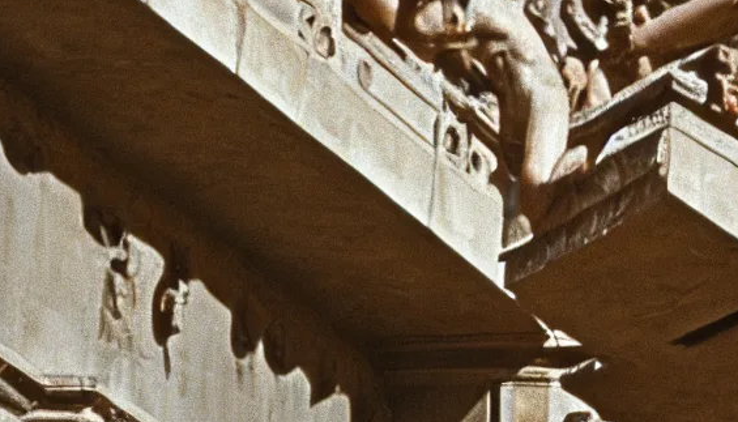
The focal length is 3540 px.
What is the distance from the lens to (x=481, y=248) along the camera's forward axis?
19743 millimetres

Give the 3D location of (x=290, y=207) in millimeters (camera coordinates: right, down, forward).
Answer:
(-433, -22, 19586)

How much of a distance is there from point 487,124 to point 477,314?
1217mm

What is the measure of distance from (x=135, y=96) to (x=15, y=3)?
97cm

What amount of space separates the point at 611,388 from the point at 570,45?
544cm

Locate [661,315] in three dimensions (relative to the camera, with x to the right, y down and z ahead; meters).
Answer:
(1.47, 0.52, 17.75)

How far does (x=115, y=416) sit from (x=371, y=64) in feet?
8.76

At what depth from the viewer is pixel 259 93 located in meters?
18.5

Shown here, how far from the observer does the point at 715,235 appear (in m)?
17.0

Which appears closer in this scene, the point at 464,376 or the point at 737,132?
the point at 737,132

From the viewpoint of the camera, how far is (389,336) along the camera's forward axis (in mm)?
20780

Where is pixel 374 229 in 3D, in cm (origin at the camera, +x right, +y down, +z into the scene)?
(3, 10, 1963)

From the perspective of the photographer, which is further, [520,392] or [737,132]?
[520,392]

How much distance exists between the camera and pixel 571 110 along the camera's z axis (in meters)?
21.0

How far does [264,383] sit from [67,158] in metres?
1.85

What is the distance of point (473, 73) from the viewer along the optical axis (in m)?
20.3

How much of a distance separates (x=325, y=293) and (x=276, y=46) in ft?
7.22

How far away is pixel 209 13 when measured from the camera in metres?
18.3

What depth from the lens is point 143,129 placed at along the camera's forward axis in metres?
19.1

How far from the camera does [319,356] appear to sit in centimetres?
2047
